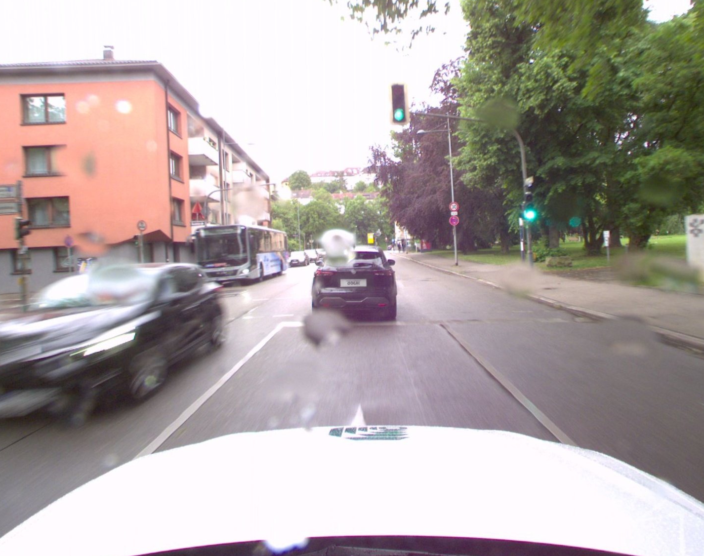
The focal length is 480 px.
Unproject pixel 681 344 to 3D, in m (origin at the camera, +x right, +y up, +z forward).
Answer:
(5.01, -0.99, 7.28)

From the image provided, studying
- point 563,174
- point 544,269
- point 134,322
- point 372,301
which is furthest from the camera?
point 563,174

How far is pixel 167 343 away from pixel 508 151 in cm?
2243

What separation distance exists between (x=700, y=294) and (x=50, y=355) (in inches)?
498

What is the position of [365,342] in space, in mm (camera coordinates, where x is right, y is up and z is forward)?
(263, -1236, 9543)

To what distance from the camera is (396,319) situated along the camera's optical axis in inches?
404

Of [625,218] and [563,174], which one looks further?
[625,218]

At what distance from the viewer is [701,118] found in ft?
62.1

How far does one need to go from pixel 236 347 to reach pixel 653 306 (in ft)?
27.6

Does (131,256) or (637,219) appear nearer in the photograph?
(637,219)

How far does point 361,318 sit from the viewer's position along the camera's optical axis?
32.6 ft

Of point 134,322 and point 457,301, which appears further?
point 457,301

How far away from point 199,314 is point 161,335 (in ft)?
3.52

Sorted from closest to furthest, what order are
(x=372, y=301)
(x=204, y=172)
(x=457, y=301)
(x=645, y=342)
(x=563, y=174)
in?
(x=645, y=342) → (x=372, y=301) → (x=457, y=301) → (x=563, y=174) → (x=204, y=172)

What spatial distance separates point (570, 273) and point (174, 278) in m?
17.4

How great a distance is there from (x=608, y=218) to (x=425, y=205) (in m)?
19.0

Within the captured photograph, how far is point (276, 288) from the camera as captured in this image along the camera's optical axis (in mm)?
19279

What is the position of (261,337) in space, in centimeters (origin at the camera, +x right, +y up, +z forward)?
(-158, -102, 849)

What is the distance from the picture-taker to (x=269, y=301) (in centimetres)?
1444

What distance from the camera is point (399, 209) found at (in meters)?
51.3

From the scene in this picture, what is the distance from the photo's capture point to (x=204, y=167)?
35.6 meters

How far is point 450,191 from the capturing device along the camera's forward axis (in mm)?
37210

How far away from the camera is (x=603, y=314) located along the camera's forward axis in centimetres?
975
